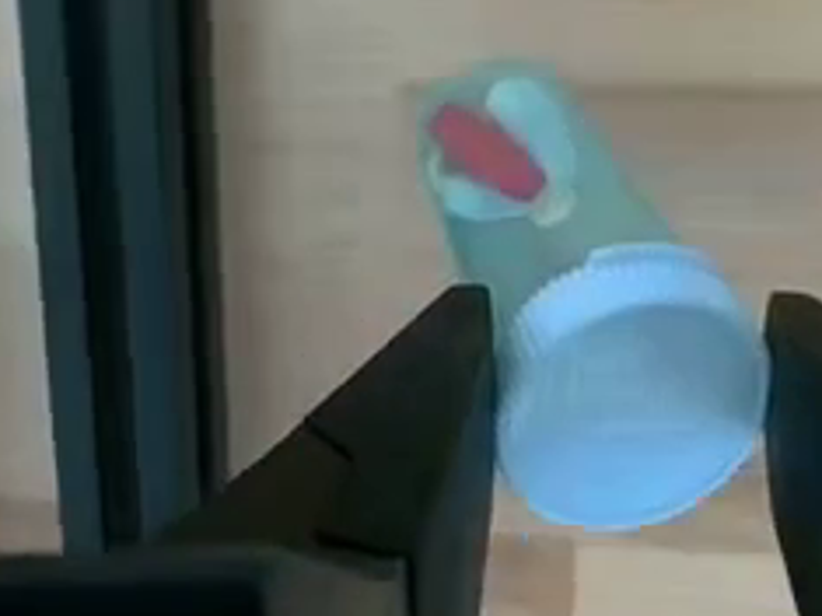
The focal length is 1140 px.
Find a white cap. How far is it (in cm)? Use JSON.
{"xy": [634, 397], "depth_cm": 10.0}
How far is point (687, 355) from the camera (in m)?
0.100
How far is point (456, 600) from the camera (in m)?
0.072
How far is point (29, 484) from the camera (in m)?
0.192
